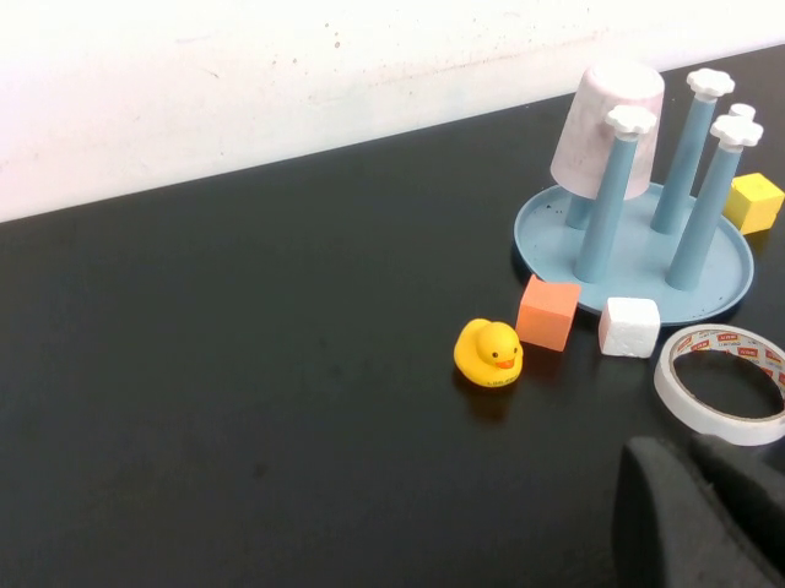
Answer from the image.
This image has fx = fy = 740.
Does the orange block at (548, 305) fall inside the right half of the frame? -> Yes
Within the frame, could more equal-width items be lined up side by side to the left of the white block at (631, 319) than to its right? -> Yes
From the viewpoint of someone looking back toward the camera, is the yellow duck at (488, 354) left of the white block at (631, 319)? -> No
